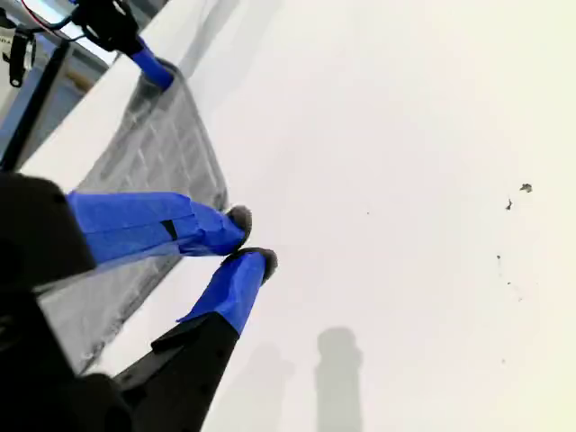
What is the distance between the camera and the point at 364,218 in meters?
0.192

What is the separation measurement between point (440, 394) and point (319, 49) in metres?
0.215

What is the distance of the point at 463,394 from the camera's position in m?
0.139

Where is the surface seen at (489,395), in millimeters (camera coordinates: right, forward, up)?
(65, 133, -59)

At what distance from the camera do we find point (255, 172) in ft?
0.856

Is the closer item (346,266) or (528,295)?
(528,295)

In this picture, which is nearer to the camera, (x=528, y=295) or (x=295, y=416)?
(x=528, y=295)

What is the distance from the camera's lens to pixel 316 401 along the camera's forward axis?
17.4 cm

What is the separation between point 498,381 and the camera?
0.133 metres

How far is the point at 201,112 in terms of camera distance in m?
0.345

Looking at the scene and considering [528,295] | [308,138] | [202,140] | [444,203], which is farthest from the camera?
[202,140]

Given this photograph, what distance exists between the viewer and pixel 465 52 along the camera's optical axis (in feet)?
0.618

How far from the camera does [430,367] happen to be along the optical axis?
0.488 ft

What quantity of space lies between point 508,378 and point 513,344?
11 millimetres

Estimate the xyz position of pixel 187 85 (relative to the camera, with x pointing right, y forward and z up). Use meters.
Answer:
(-0.097, 0.383, 0.123)

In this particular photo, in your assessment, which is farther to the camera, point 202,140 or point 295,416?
point 202,140

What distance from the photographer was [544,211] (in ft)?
0.465

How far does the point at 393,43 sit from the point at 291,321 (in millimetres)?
158

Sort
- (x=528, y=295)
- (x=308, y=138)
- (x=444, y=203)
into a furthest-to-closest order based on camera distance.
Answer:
1. (x=308, y=138)
2. (x=444, y=203)
3. (x=528, y=295)

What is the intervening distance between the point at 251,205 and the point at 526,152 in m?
0.151

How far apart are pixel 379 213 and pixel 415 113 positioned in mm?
52

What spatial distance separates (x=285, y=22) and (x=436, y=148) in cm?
18.9

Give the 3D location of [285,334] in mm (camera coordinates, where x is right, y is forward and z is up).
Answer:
(-3, 198, -58)
